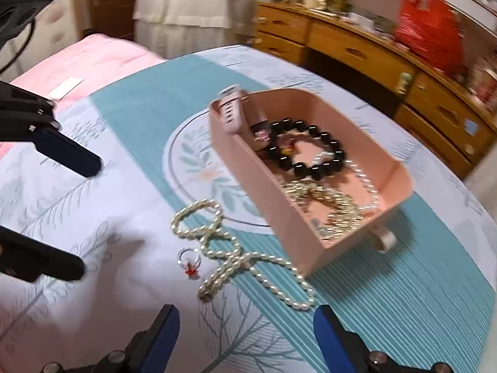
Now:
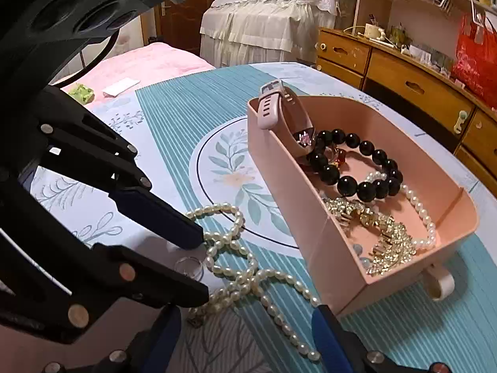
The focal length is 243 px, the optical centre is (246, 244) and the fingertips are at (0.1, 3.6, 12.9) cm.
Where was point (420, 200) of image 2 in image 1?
[363, 172]
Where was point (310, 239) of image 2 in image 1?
[278, 219]
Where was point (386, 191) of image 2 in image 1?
[333, 169]
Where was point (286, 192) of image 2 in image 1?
[252, 182]
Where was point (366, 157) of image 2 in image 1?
[314, 139]
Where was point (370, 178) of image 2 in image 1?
[319, 159]
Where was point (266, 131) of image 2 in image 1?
[231, 135]
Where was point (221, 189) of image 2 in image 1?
[197, 186]
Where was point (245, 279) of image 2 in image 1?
[235, 258]
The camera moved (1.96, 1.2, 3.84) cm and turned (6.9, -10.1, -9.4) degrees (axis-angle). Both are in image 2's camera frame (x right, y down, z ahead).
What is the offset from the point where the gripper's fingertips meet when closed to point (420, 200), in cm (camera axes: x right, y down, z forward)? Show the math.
In image 1: (363, 172)
Lens distortion: significant, but it mostly cancels in the depth
Corrected for the turn = (363, 172) rotated by (-6.9, 10.1, 9.4) degrees = (426, 222)
Shift in y = 222 - 200 = 22 px
Pixels from centre = 222 - 244 = -22 px
Depth = (focal length × move down - pixels from centre × move ahead) / shift = (243 × 1.2 - (-22) × 3.84) / 22 = (291.6 - (-84.48)) / 22 = 376.08 / 22 = 17.1 cm
Right of the camera ≈ 15.3 cm
Down from the camera ≈ -3.9 cm
Offset = (right, down, depth) - fingertips = (15.3, -3.9, 17.1) - (0.1, 3.6, 12.9) = (15.2, -7.5, 4.2) cm
Would closing now pinch that exact spot? no
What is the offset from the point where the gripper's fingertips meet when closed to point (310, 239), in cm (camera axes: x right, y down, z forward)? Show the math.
In image 1: (278, 219)
Lens distortion: small
Corrected for the turn = (278, 219) rotated by (-6.9, 10.1, 9.4) degrees = (324, 257)
Shift in y = 257 - 239 = 18 px
Pixels from centre = 257 - 244 = 13 px
Depth = (focal length × move down - pixels from centre × move ahead) / shift = (243 × 1.2 - 13 × 3.84) / 18 = (291.6 - 49.92) / 18 = 241.68 / 18 = 13.4 cm
Right of the camera = (x - centre x) × depth / focal length = (310 - 246) × 13.4 / 243 = 3.5 cm
Down from the camera = (y - centre y) × depth / focal length = (239 - 244) × 13.4 / 243 = -0.3 cm
Offset = (right, down, depth) - fingertips = (3.5, -0.3, 13.4) - (0.1, 3.6, 12.9) = (3.4, -3.9, 0.5) cm
Would closing now pinch that exact spot? no
